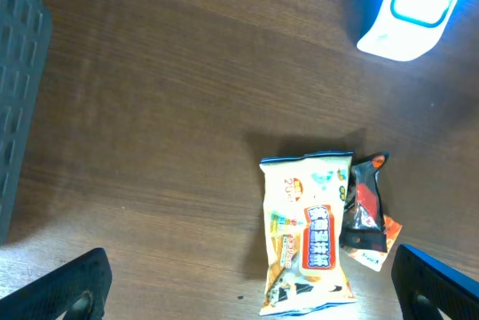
Check whether the packet seen at (307, 288) lies right of the TCP.
=> yes
How deep is the packet seen at (307, 288) relative to the fingertips, in the gripper's pointing direction? Tell me briefly.
=> 0.18 meters along the approach axis.
wrist camera vertical offset from the gripper axis to the packet seen at (307, 288)
Tell me briefly.
=> Shift 0.23 meters down to line up.
